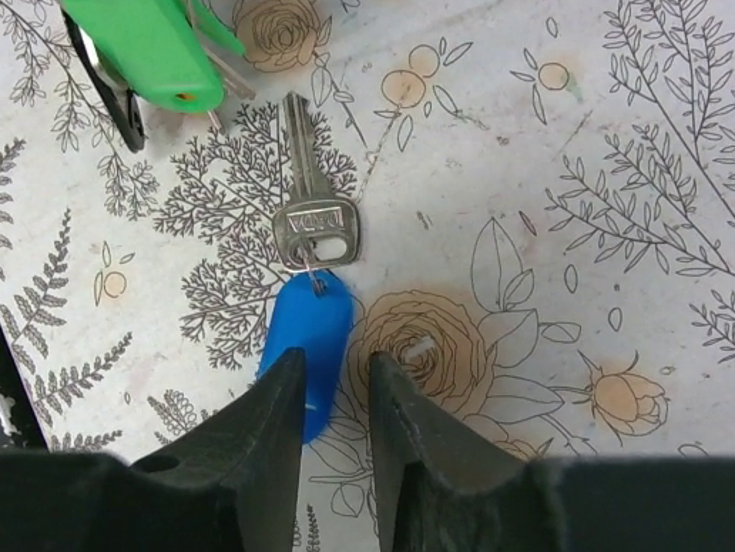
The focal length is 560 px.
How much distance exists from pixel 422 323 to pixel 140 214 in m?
0.088

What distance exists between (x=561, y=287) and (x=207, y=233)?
0.100 metres

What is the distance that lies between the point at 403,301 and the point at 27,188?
4.70 inches

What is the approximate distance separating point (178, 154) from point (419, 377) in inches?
3.74

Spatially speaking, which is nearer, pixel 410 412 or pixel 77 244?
pixel 410 412

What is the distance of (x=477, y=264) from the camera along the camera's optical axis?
0.154 metres

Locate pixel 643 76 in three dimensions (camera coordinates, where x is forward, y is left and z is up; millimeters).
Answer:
(158, -75, 55)

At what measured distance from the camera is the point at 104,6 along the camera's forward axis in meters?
0.116

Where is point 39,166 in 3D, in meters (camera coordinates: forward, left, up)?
(0.166, 0.101, 0.034)

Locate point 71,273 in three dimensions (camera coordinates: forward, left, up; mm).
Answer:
(161, 88, 1)

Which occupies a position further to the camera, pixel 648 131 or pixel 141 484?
pixel 648 131

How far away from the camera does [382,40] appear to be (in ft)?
0.538

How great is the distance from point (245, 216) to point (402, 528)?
0.332 feet

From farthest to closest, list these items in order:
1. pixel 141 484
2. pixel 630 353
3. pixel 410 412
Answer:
pixel 630 353 → pixel 410 412 → pixel 141 484

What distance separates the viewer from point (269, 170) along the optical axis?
0.161 m

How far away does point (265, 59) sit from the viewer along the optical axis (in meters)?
0.166

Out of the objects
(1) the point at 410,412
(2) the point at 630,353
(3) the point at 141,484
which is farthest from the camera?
(2) the point at 630,353

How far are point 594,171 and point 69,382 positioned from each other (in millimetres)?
160

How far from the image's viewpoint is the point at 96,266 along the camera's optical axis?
0.528 ft

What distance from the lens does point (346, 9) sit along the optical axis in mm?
166

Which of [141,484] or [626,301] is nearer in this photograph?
[141,484]

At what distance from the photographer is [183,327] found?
0.514 ft

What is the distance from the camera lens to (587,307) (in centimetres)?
15.1
